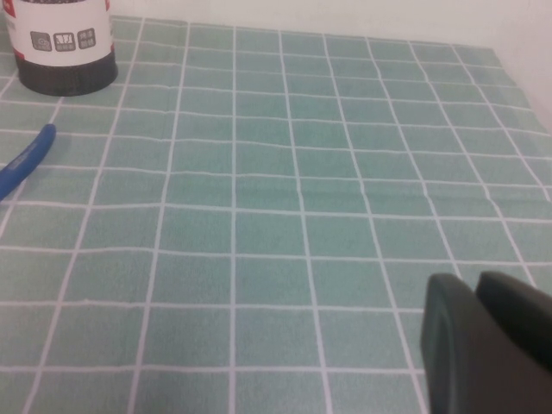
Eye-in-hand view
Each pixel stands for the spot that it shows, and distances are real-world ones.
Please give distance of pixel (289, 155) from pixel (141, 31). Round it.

10 inches

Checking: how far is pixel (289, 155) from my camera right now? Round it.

16 inches

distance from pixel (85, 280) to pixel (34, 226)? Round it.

2 inches

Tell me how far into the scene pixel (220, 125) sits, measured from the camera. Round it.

16 inches

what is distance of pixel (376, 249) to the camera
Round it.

13 inches

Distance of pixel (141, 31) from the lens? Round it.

21 inches

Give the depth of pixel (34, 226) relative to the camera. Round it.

12 inches

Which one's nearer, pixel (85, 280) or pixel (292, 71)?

pixel (85, 280)

